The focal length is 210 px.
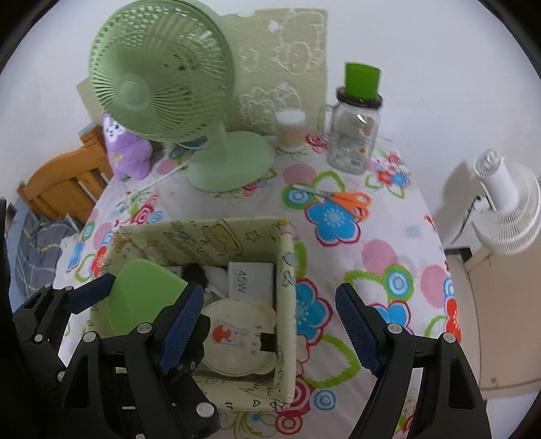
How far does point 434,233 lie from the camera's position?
25.5 cm

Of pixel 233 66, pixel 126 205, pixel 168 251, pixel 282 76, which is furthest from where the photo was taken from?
pixel 126 205

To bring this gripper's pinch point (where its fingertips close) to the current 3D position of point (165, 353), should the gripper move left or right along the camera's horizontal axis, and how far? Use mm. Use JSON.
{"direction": "left", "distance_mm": 41}

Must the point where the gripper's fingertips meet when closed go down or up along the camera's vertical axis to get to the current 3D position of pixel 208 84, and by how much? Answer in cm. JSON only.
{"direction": "up", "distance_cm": 18.4}

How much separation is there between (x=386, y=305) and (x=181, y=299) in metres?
0.23

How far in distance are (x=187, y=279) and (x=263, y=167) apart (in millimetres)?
229

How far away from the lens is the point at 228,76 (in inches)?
6.44

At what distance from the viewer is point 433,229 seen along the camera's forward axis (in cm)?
26.0

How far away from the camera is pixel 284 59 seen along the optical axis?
11.44 inches

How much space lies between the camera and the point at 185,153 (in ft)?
1.42

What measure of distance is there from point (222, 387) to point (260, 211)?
24.0cm

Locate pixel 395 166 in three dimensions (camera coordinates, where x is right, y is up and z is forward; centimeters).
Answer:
(24.9, 12.7, 34.2)

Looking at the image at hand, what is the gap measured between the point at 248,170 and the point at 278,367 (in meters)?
0.31

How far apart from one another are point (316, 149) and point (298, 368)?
0.37 meters

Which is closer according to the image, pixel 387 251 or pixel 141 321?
pixel 141 321

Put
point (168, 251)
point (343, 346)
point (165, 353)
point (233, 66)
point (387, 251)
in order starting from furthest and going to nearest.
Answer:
point (387, 251) > point (168, 251) > point (343, 346) > point (233, 66) > point (165, 353)

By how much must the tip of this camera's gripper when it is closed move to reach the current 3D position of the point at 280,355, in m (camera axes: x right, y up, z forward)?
(0.007, -0.046, -0.009)

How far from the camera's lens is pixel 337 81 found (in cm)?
31.7

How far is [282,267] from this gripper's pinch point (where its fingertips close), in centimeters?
3.0

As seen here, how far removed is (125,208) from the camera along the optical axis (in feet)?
1.17

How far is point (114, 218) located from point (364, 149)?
486 millimetres

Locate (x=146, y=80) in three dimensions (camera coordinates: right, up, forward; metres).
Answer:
(-0.124, 0.152, 0.141)

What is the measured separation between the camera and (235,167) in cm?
34.9

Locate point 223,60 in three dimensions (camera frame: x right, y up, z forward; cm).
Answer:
(-4.4, 16.3, 14.5)

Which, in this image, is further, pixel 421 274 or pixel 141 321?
pixel 421 274

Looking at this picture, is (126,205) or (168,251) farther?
(126,205)

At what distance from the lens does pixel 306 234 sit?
0.28 m
